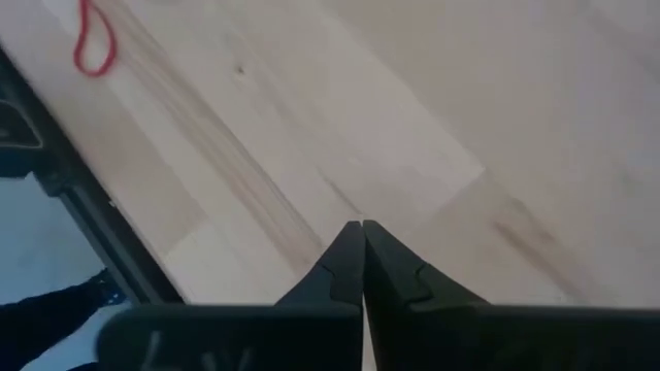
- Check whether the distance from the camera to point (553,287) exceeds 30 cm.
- no
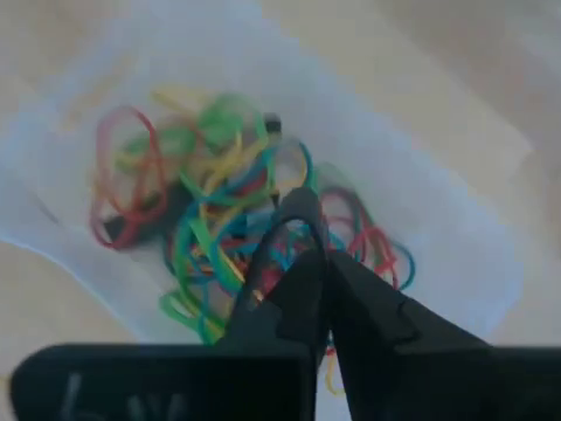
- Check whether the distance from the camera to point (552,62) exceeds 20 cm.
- yes
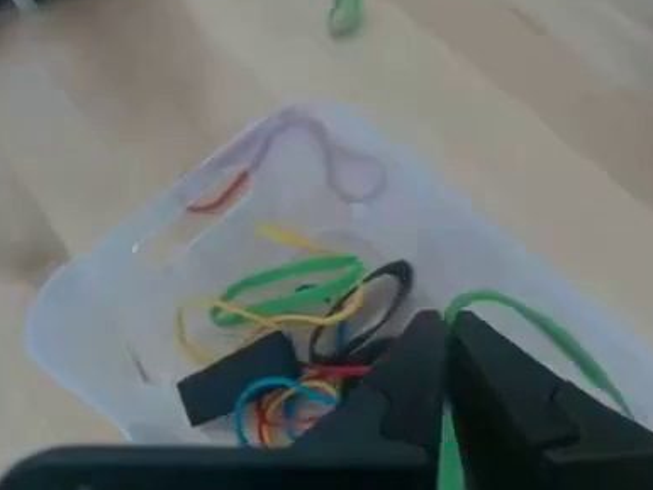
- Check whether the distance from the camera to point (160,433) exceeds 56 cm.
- no
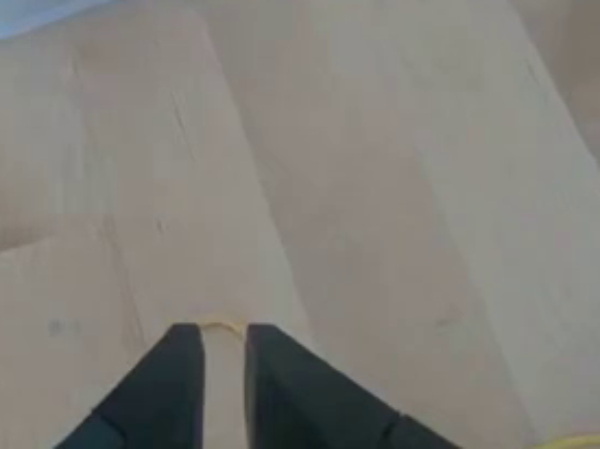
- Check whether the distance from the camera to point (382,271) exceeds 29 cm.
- no
